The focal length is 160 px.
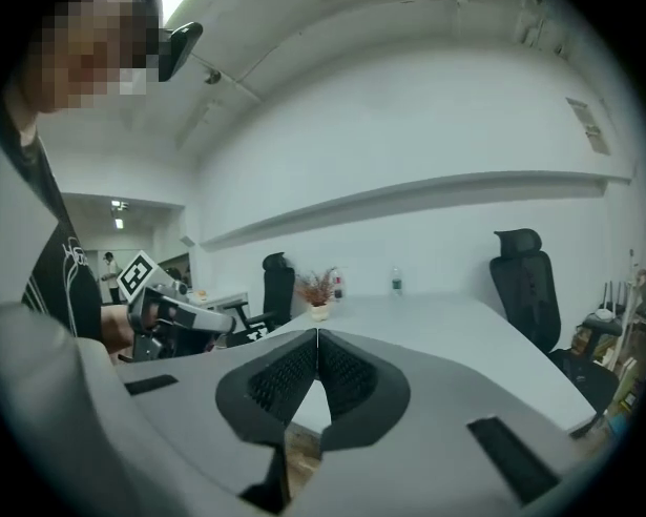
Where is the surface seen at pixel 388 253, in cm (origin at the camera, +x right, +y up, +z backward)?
(46.3, 3.3, -108.4)

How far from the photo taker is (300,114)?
115.8cm

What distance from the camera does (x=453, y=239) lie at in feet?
2.883

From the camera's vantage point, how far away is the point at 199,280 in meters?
2.128

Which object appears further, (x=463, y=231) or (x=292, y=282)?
(x=292, y=282)

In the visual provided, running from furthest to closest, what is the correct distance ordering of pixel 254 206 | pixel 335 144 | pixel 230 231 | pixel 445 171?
pixel 230 231 → pixel 254 206 → pixel 335 144 → pixel 445 171

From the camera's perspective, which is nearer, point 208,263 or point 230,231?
point 230,231

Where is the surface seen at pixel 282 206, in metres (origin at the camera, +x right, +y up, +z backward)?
(-0.350, 0.446, -1.292)

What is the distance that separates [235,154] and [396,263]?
2.135 meters

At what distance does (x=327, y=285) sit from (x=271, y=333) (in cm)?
35.4

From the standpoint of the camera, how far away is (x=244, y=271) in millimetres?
1815

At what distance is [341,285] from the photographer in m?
1.259

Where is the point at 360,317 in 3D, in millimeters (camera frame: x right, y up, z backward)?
(194, -304, -777)

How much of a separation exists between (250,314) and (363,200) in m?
1.807

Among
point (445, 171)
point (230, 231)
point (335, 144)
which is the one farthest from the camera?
point (230, 231)

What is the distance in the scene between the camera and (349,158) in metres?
1.009

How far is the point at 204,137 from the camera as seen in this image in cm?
169.4

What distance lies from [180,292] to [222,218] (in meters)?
1.944

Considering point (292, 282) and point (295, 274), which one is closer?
point (292, 282)

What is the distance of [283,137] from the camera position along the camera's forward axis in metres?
1.258

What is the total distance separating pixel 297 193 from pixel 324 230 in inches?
14.56

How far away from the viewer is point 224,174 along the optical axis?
1715mm

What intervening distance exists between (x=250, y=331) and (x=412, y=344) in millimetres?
1347
